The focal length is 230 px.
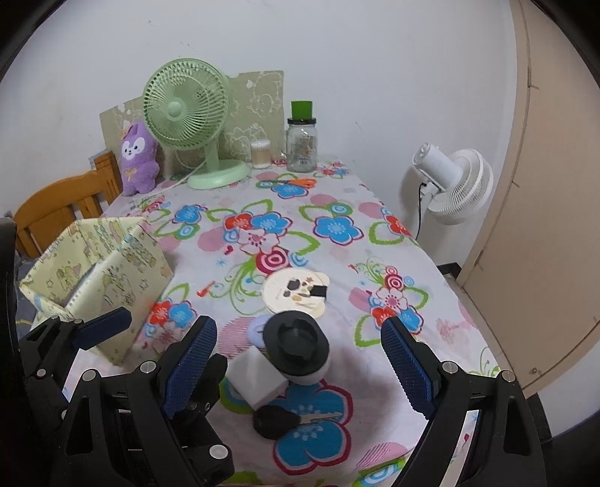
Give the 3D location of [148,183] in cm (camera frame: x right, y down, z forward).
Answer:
(-41.7, -20.3, 52.4)

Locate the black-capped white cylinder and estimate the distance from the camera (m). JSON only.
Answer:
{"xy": [298, 350], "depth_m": 0.183}

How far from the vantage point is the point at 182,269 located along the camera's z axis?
0.301 meters

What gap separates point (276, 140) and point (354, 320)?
585mm

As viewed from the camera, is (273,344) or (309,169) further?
(309,169)

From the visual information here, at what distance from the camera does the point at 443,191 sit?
2.036 feet

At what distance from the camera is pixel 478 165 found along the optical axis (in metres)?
0.493

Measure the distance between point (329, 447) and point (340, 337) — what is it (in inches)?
4.42

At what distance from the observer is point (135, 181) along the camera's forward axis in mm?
500

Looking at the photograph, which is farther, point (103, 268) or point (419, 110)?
point (419, 110)

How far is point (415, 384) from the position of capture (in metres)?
0.069

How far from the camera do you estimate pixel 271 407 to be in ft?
0.543

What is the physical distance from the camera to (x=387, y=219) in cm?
39.4

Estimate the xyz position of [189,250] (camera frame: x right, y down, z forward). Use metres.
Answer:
(-0.169, -0.010, 0.334)

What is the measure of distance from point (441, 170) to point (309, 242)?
1.753ft

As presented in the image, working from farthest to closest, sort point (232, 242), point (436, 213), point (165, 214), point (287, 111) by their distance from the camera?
point (436, 213)
point (287, 111)
point (165, 214)
point (232, 242)

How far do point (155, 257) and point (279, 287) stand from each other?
0.523 feet

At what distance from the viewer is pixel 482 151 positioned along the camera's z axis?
0.704 metres
